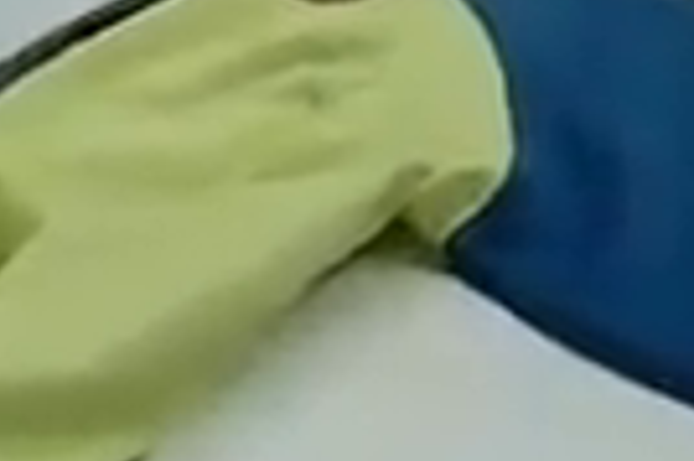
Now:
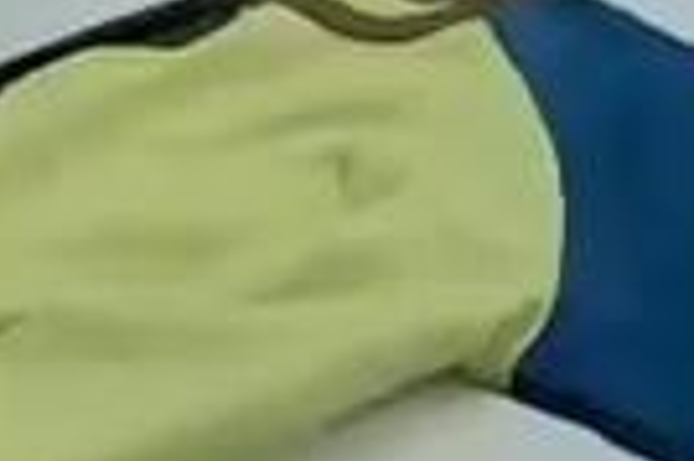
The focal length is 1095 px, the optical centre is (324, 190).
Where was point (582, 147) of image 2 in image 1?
[527, 81]
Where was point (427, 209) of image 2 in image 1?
[370, 145]
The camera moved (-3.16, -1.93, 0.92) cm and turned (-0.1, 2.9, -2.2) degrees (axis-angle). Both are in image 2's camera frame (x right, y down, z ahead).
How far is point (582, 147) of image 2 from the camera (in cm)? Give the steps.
Same point in image 1: (527, 81)
Lens distortion: small
Corrected for the turn = (527, 81) rotated by (0.1, -2.9, 2.2) degrees = (474, 87)
Disparity in x = 474 − 582 = -108 px
Pixels from centre = 474 − 324 = 150 px
Depth = (focal length × move right − pixels from centre × move ahead) ÷ disparity = (1095 × (-3.16) − 150 × 0.92) ÷ (-108) = (-3460.2 − 138) ÷ (-108) = -3598.2 ÷ (-108) = 33.3 cm
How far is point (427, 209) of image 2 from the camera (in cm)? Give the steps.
Same point in image 1: (370, 145)
Lens distortion: small
Corrected for the turn = (370, 145) rotated by (0.1, -2.9, 2.2) degrees = (316, 144)
Disparity in x = 316 − 427 = -111 px
Pixels from centre = 316 − 324 = -8 px
Depth = (focal length × move right − pixels from centre × move ahead) ÷ disparity = (1095 × (-3.16) − (-8) × 0.92) ÷ (-111) = (-3460.2 − (-7.36)) ÷ (-111) = -3452.84 ÷ (-111) = 31.1 cm
